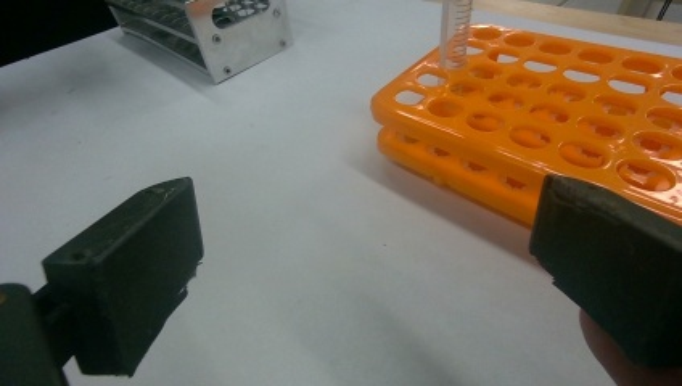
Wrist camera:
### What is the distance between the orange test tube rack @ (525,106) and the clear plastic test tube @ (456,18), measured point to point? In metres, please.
0.064

